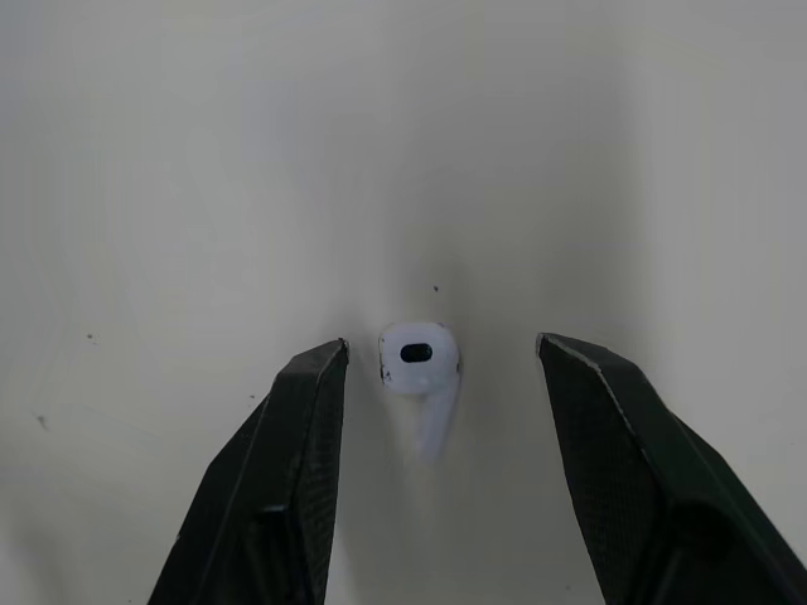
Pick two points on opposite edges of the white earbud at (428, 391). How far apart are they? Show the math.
Real span ≈ 1.5 cm
Edges: (394, 391), (458, 391)
Span in the image = 458 − 394 = 64 px
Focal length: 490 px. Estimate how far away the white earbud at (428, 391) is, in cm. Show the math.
Depth = focal length × real span / span in the image = 490 × 1.5 / 64 = 11.5 cm
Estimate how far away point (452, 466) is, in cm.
11.2
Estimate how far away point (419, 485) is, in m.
0.113
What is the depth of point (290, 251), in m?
0.108
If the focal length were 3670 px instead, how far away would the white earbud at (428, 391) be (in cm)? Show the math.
Depth = focal length × real span / span in the image = 3670 × 1.5 / 64 = 86.0 cm
